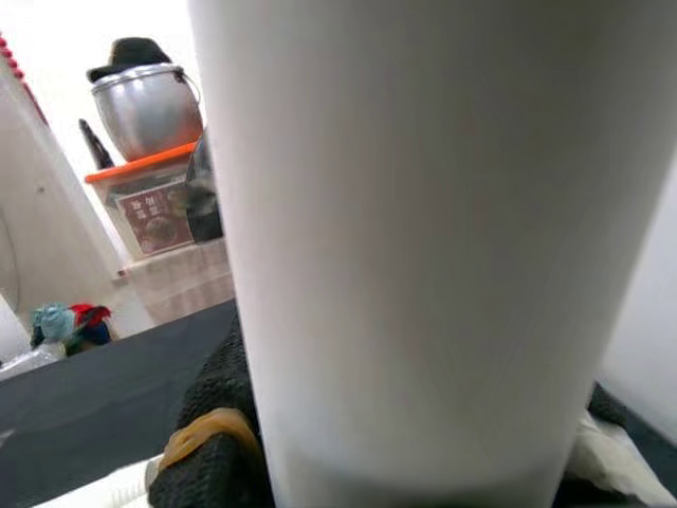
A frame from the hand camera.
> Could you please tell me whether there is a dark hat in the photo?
Yes, there is a dark hat in the upper left.
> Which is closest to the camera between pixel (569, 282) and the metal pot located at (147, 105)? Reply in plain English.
It's pixel (569, 282).
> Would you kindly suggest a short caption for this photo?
White cylindrical object up close
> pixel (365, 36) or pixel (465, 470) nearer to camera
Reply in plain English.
Looks like pixel (365, 36).
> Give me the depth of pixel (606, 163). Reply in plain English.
Around 0.043m.
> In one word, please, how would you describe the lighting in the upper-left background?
Bright
